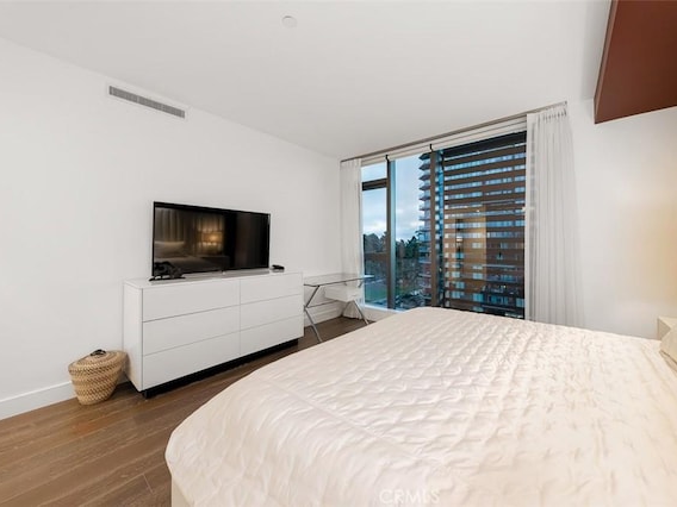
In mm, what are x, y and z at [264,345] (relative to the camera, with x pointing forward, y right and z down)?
(2911, -740, 942)

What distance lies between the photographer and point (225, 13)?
5.63 ft

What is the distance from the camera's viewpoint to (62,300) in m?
2.24

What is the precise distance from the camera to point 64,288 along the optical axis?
2.25 metres

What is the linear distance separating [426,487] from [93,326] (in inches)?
108

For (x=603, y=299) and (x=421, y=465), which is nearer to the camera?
(x=421, y=465)

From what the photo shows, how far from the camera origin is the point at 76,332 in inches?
90.4

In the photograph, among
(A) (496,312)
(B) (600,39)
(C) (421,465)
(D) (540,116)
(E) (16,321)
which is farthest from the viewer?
(A) (496,312)

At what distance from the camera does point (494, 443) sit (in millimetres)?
720

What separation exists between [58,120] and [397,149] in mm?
3361

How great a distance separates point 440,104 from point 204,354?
10.3 feet

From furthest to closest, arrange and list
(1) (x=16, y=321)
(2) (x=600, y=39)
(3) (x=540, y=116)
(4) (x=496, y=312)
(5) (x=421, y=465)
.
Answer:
(4) (x=496, y=312), (3) (x=540, y=116), (1) (x=16, y=321), (2) (x=600, y=39), (5) (x=421, y=465)

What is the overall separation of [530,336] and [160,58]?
3.14 m

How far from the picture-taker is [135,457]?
5.32 ft

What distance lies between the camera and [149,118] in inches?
103

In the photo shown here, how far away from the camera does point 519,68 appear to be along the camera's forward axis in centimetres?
207

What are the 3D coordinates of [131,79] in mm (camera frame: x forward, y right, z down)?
(2433, -1693, -1446)

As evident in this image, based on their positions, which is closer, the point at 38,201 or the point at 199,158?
the point at 38,201

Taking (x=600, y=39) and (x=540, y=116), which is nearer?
(x=600, y=39)

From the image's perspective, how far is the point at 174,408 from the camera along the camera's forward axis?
6.83 feet

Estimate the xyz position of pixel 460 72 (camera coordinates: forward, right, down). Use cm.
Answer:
(214, 97, -143)

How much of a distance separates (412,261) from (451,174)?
1288 millimetres

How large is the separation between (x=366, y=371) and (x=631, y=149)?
3.00 meters
